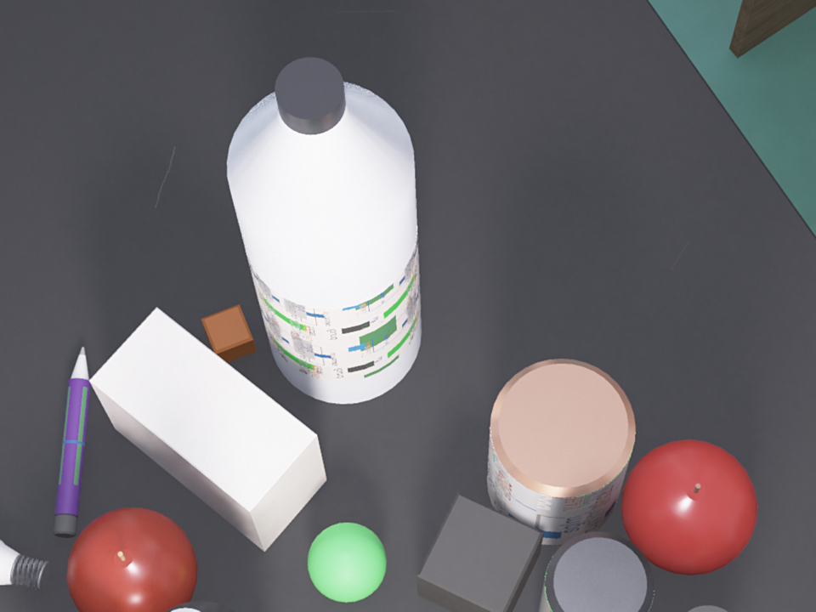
Relative to the camera, the point at (655, 113) sits at a depth of 121cm.
The distance between the camera and the cube located at (478, 559) comes out to 106cm.
The distance of the point at (308, 218) from the marker located at (72, 450) is about 28cm.
Measured from the camera, the box located at (211, 428) is 105cm away.
Relative to the camera, the can located at (559, 448) sits at a depth of 102cm.
The point at (308, 218) is at a depth of 92cm.
The real-world distance between the can located at (559, 448) and the box located at (211, 428) is approximately 18cm.
